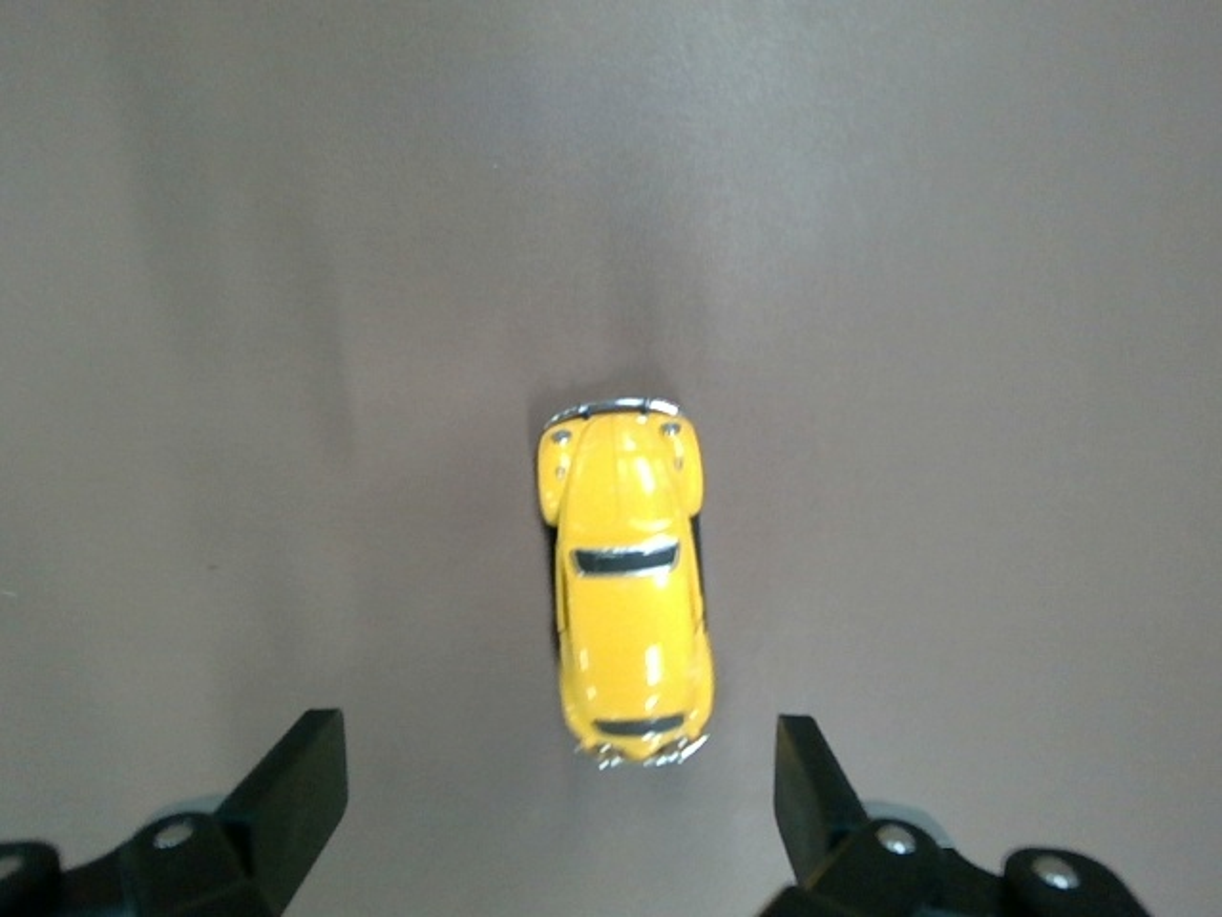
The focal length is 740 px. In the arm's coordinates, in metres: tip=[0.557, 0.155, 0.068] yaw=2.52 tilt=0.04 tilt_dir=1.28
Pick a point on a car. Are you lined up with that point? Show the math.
Car: at (629, 600)
Where the gripper would land: (573, 655)
Offset right in the picture ~ 0.016 m
Offset up in the picture ~ 0.017 m
Picture right, in the arm's axes = (cos(yaw), sin(yaw)) = (cos(2.52), sin(2.52)) = (-0.813, 0.582)
Picture up, in the arm's axes = (-sin(yaw), cos(yaw)) = (-0.582, -0.813)
Move = offset right * picture right + offset up * picture up = 0.016 * (-0.813, 0.582) + 0.017 * (-0.582, -0.813) = (-0.023, -0.005) m
Goal = tip + move = (0.557, 0.155) + (-0.023, -0.005) = (0.534, 0.150) m
Length of the move = sqrt((-0.023)**2 + (-0.005)**2) = 0.024 m
Lined up (within 0.02 m)? 0.024 >= 0.02, so no
